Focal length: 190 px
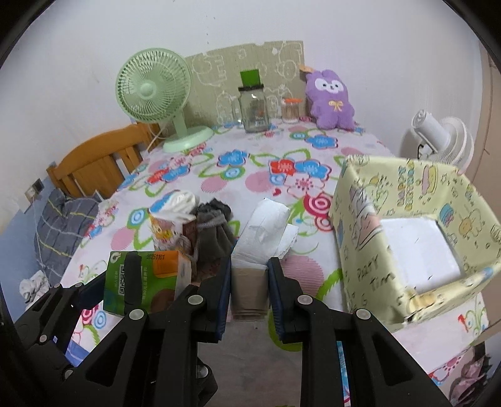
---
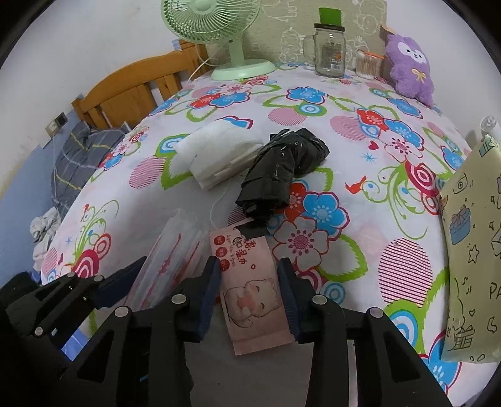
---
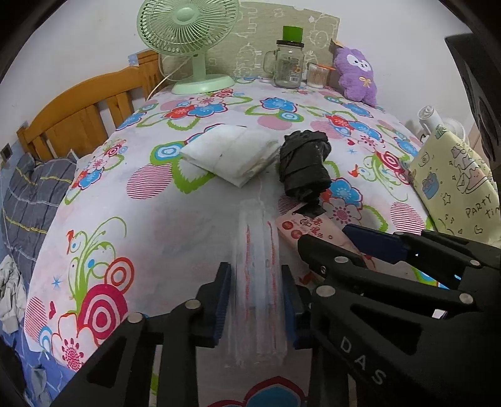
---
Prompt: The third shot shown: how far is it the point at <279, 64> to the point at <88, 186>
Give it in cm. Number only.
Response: 49.3

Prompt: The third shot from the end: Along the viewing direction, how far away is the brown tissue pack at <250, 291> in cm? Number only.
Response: 11.1

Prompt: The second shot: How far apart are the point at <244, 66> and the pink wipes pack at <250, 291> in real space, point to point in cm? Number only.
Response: 51.0

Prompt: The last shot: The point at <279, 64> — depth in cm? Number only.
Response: 37.5

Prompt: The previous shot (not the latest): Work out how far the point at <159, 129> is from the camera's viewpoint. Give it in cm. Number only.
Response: 28.0

